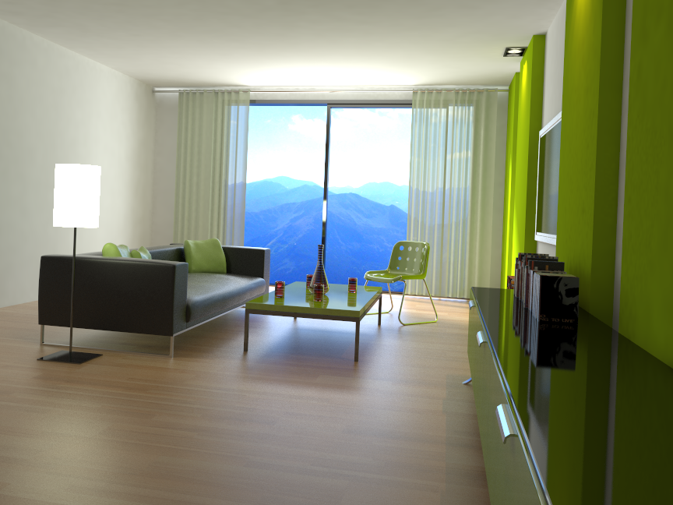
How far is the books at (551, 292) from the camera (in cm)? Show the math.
Edges: (554, 272), (554, 317)
True span ≈ 19.9 cm
Apparent span = 317 - 272 = 45 px
Focal length ≈ 690 px
Depth = focal length * true span / apparent span = 690 * 19.9 / 45 = 305.1 cm
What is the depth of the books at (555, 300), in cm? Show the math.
Edges: (558, 273), (558, 320)
True span ≈ 19.6 cm
Apparent span = 320 - 273 = 47 px
Depth = focal length * true span / apparent span = 690 * 19.6 / 47 = 287.7 cm
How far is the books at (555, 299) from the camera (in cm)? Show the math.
Edges: (553, 272), (553, 318)
True span ≈ 19.7 cm
Apparent span = 318 - 272 = 46 px
Depth = focal length * true span / apparent span = 690 * 19.7 / 46 = 295.5 cm
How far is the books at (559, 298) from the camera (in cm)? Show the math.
Edges: (556, 273), (556, 323)
True span ≈ 21.1 cm
Apparent span = 323 - 273 = 50 px
Depth = focal length * true span / apparent span = 690 * 21.1 / 50 = 291.2 cm
